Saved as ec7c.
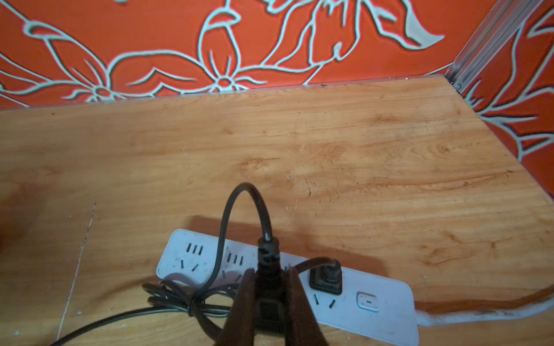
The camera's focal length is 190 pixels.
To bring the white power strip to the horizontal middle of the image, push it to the left.
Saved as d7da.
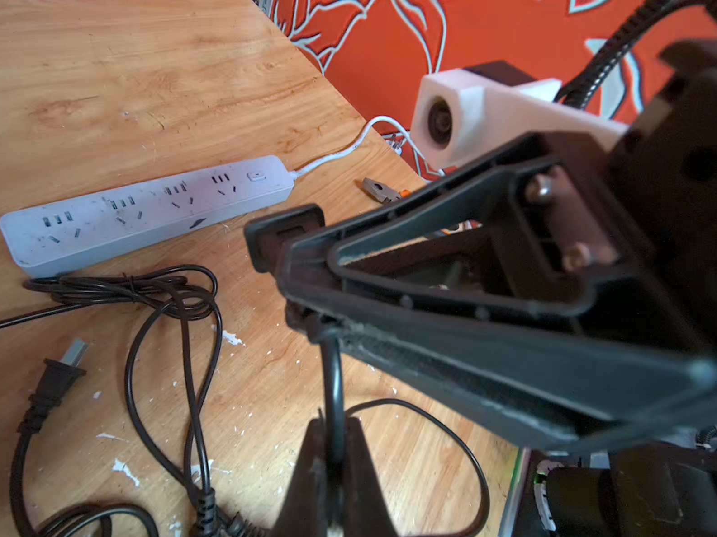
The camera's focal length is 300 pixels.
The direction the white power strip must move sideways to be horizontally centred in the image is right.
